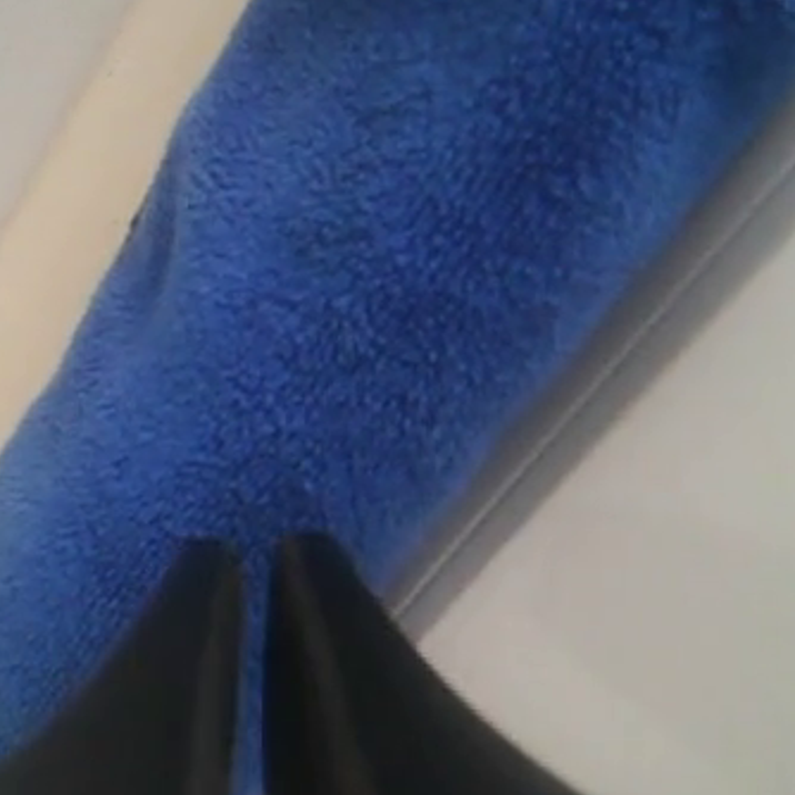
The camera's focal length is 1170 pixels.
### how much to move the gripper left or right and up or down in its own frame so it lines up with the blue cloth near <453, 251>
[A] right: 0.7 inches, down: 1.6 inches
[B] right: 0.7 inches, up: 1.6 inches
[B] right: 0.7 inches, up: 1.6 inches

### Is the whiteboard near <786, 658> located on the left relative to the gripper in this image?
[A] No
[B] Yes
[A] No

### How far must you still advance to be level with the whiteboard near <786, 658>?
0.3 inches

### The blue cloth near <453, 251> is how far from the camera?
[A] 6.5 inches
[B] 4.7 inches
[B] 4.7 inches

